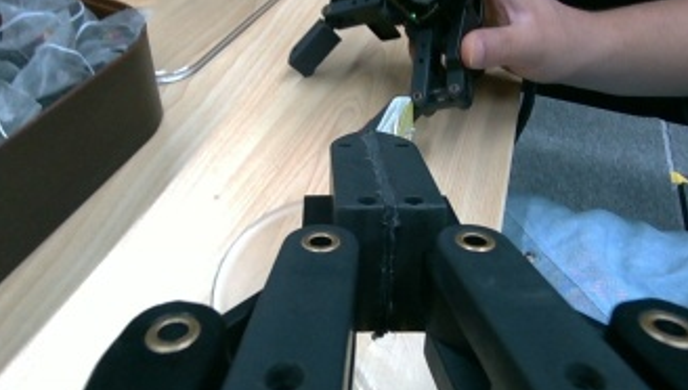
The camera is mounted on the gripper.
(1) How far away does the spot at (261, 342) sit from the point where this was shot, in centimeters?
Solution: 5.7 centimeters
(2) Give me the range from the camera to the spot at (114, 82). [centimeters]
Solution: 23.6 centimeters
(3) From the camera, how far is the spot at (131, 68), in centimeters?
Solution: 24.4 centimeters
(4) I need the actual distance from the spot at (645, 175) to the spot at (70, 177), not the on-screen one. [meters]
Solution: 1.444 meters
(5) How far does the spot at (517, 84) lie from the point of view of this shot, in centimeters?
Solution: 37.7 centimeters
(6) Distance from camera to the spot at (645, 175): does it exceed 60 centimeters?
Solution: Yes
